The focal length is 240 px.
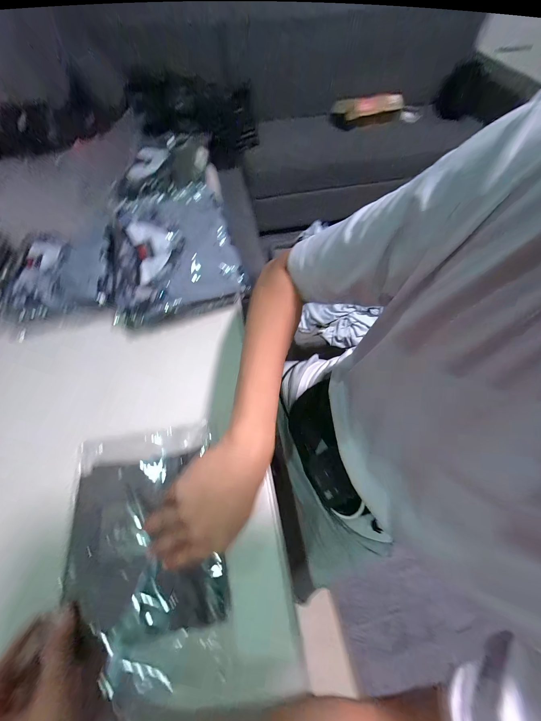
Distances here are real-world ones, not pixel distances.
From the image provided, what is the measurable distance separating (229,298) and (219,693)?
0.467 metres

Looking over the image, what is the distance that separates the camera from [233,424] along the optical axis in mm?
266

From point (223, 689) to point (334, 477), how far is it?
0.252 metres

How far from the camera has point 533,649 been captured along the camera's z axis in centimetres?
17.6

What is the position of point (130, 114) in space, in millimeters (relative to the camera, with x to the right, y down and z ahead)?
(-428, -752, 730)

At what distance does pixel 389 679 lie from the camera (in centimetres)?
69.9

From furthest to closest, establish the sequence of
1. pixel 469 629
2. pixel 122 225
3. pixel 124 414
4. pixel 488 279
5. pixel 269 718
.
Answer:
pixel 469 629, pixel 124 414, pixel 122 225, pixel 269 718, pixel 488 279

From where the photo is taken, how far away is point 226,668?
0.235 meters

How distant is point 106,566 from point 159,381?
0.300 metres

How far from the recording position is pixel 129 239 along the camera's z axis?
0.428 metres

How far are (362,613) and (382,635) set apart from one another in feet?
0.232

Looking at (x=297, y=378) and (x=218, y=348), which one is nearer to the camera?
(x=218, y=348)

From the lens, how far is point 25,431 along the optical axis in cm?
42.6

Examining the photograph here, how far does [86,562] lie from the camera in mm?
261

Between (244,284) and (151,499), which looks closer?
(151,499)

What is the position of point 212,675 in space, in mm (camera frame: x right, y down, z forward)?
(-56, 306, 233)

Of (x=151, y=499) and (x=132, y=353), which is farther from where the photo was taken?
(x=132, y=353)

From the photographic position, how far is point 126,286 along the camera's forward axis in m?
0.403

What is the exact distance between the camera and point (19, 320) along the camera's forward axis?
16.12 inches

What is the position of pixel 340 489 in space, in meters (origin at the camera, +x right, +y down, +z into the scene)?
(0.113, 0.206, 0.384)

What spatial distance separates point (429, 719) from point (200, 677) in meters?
0.205

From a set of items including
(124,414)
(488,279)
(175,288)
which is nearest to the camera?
(488,279)

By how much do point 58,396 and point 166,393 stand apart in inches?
7.26
